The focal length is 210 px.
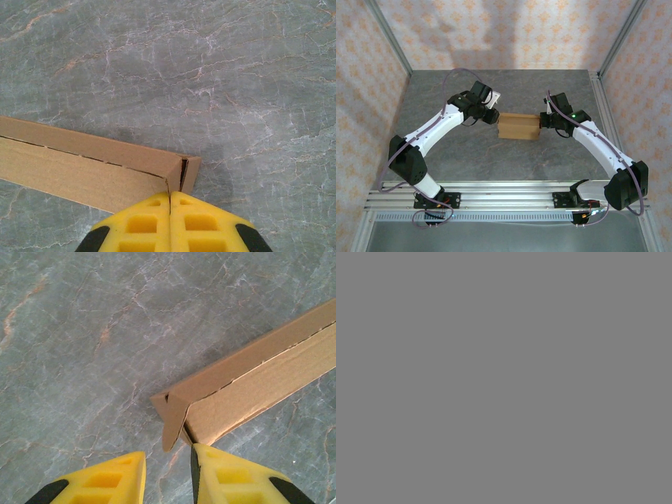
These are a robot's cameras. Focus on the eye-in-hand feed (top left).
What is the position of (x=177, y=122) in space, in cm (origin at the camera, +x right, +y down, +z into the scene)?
(0.9, -0.3, 26.6)

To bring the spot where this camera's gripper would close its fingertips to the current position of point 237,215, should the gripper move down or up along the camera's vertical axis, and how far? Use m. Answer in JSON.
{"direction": "down", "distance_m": 0.071}

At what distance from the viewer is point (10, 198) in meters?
0.299

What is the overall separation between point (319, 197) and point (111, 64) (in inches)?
12.15

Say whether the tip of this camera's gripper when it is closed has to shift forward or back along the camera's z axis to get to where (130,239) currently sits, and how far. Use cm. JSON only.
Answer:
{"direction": "back", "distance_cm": 3.5}

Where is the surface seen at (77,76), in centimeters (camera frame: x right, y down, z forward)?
(-13.9, -7.2, 30.5)

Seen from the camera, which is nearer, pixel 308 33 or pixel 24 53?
pixel 308 33

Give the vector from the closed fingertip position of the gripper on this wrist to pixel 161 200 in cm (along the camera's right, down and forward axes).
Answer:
(-0.4, -0.5, -1.2)

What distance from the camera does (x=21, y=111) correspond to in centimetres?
31.6

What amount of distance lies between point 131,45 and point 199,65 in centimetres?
10.3

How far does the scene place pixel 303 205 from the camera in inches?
8.84

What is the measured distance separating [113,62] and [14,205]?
254mm

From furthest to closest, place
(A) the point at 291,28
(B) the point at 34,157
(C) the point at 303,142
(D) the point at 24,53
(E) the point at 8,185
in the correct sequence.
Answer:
(D) the point at 24,53 → (E) the point at 8,185 → (A) the point at 291,28 → (C) the point at 303,142 → (B) the point at 34,157

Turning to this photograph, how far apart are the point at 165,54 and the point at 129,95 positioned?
0.247 feet

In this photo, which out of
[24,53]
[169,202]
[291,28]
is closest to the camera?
[169,202]

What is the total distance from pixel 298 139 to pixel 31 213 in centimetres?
36.6

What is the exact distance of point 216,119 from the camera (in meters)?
0.256

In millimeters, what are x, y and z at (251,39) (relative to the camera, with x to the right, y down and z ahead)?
(105, -110, 262)

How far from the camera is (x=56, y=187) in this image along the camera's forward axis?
0.408 feet

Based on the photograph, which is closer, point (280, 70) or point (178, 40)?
point (280, 70)

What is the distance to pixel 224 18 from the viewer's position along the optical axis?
0.897ft

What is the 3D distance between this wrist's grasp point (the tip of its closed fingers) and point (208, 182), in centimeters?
16.5

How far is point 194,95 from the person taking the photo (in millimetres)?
266

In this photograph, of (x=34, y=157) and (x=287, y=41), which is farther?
(x=287, y=41)

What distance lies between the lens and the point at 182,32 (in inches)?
11.09

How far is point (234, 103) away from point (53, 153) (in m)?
0.206

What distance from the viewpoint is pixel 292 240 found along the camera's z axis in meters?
0.222
